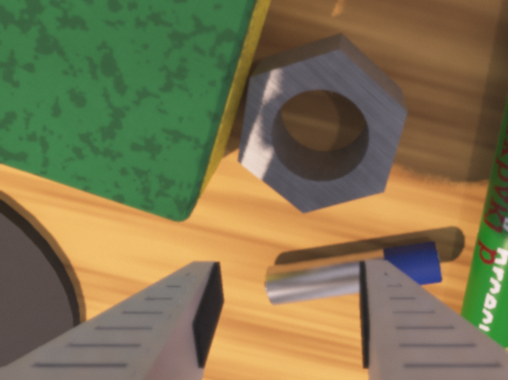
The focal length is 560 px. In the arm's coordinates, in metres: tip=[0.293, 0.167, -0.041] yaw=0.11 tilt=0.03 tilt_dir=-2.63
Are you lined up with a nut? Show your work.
Nut: at (303, 163)
Going straight down, the gripper lands at: (304, 206)
Offset right in the image: about 0.001 m
Offset up in the image: about 0.016 m
Image right, in the arm's axes = (cos(yaw), sin(yaw)) = (cos(0.11), sin(0.11)) = (0.994, 0.110)
Image up, in the arm's axes = (-sin(yaw), cos(yaw)) = (-0.110, 0.994)
Move = offset right * image right + offset up * image up = 0.001 * (0.994, 0.110) + 0.016 * (-0.110, 0.994) = (-0.001, 0.016) m
New position = tip + move = (0.293, 0.167) + (-0.001, 0.016) = (0.292, 0.183) m
Distance to move = sqrt((-0.001)^2 + 0.016^2) = 0.016 m
Lined up (within 0.02 m)? 0.016 < 0.02, so yes
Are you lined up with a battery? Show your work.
Battery: at (345, 273)
Going straight down, the gripper lands at: (304, 206)
Offset right in the image: about 0.011 m
Offset up in the image: about -0.014 m
Image right, in the arm's axes = (cos(yaw), sin(yaw)) = (cos(0.11), sin(0.11)) = (0.994, 0.110)
Image up, in the arm's axes = (-sin(yaw), cos(yaw)) = (-0.110, 0.994)
Move = offset right * image right + offset up * image up = 0.011 * (0.994, 0.110) + (-0.014) * (-0.110, 0.994) = (0.012, -0.013) m
New position = tip + move = (0.293, 0.167) + (0.012, -0.013) = (0.305, 0.154) m
Distance to move = sqrt(0.012^2 + (-0.013)^2) = 0.018 m
Lined up (within 0.02 m)? 0.018 < 0.02, so yes
